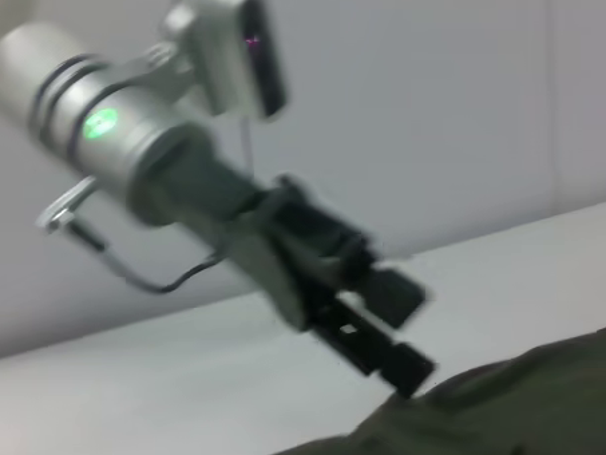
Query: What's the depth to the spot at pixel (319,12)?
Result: approximately 85.9 centimetres
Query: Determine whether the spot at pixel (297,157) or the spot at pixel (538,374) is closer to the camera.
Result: the spot at pixel (538,374)
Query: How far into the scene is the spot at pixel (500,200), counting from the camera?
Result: approximately 98.6 centimetres
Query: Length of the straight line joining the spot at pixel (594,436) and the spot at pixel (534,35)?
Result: approximately 58.4 centimetres
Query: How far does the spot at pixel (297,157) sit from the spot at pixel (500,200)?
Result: approximately 26.6 centimetres
